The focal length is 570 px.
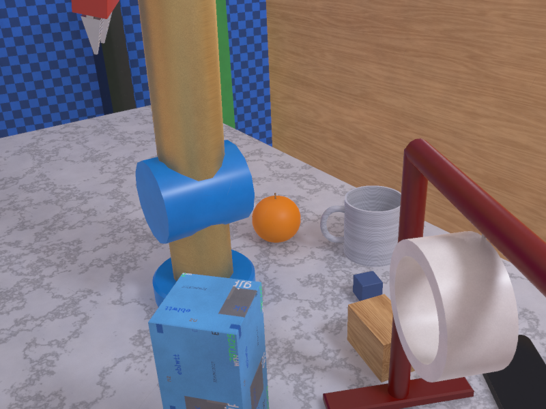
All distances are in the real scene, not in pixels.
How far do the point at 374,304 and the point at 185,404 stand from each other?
28.5 centimetres

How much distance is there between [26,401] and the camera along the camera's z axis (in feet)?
2.105

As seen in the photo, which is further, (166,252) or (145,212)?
(166,252)

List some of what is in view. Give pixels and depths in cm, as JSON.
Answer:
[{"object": "cube", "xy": [367, 285], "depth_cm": 76.2}, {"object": "mug", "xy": [366, 227], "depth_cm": 82.6}]

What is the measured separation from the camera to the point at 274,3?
172.1cm

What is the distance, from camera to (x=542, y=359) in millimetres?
655

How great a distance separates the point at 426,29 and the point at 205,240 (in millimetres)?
828

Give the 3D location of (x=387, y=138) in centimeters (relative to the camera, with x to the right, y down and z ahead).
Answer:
(29.9, -17.2, 149.0)

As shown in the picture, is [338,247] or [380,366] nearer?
[380,366]

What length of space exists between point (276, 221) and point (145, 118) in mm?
779

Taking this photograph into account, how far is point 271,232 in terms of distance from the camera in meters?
0.891

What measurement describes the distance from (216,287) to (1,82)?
7.782 ft

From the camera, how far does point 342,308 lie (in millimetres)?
768

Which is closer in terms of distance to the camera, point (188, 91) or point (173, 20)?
point (173, 20)

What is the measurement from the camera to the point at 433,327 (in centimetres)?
43.6

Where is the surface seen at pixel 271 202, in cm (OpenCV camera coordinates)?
(-0.2, -0.4, 90.0)

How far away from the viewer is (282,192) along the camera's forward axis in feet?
3.588

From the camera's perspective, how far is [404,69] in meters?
1.372
